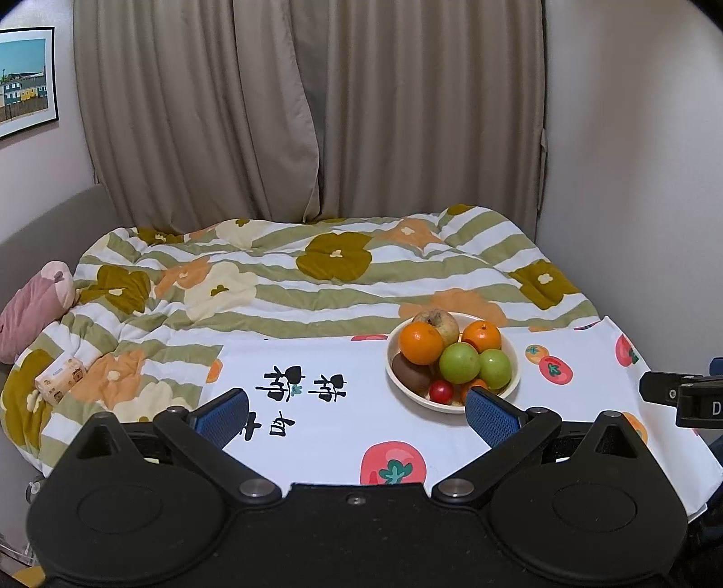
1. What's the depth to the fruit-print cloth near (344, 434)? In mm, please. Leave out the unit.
404
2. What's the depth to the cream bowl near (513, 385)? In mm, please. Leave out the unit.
405
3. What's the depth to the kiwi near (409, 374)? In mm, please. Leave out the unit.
433
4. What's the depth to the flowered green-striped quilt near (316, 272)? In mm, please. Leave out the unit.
1081
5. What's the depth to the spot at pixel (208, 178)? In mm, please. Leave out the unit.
1311
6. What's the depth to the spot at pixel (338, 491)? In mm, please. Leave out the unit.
62
